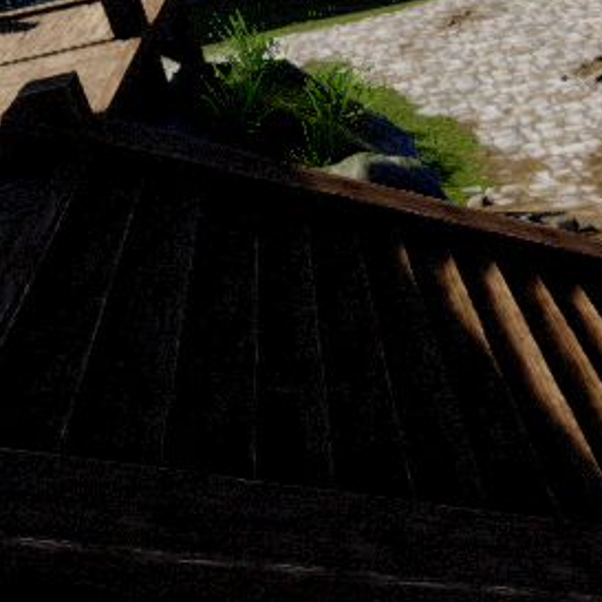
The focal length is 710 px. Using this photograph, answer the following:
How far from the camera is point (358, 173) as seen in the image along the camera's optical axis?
20.3 ft

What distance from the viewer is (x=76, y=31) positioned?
8735mm

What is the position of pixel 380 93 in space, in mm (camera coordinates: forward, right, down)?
(14601, 1723, -4507)

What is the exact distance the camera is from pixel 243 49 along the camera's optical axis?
796cm

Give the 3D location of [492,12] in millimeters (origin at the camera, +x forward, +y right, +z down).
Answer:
(17078, 5048, -7568)

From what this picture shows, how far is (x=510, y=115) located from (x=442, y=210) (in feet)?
25.7

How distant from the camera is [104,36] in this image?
760 cm

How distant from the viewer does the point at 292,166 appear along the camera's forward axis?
553 centimetres

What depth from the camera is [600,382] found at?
15.4 feet

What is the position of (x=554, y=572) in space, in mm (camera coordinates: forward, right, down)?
(3250, 1089, 1102)

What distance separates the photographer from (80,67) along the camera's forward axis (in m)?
6.95

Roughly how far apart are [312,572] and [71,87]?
3515mm

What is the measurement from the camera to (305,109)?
746cm

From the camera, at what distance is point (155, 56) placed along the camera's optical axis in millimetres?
7713
